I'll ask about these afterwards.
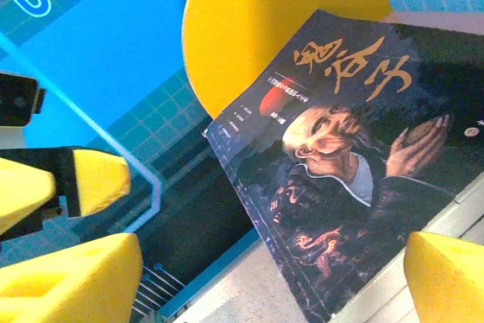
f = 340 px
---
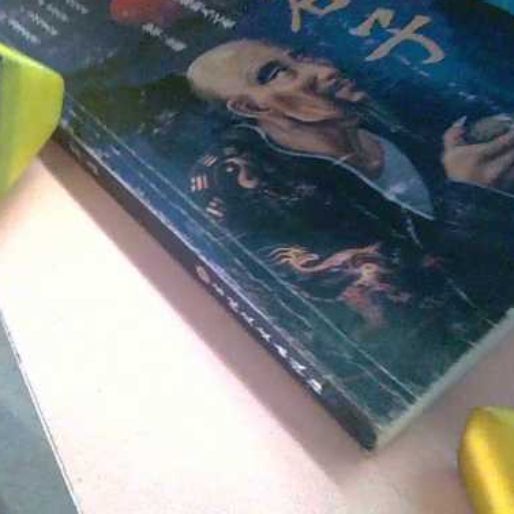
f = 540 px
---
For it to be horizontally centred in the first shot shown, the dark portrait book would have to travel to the left.
